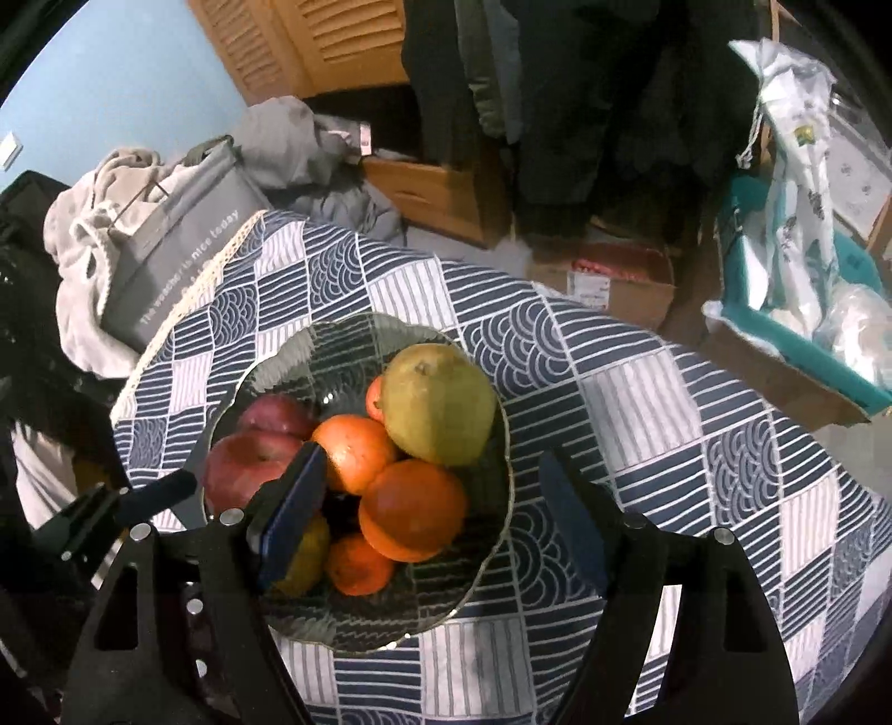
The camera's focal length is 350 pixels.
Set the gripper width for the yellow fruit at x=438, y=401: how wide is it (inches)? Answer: Approx. 2.4 inches.
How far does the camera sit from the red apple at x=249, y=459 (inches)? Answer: Approx. 6.2 inches.
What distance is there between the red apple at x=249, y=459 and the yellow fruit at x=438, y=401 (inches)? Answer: Approx. 4.1 inches.
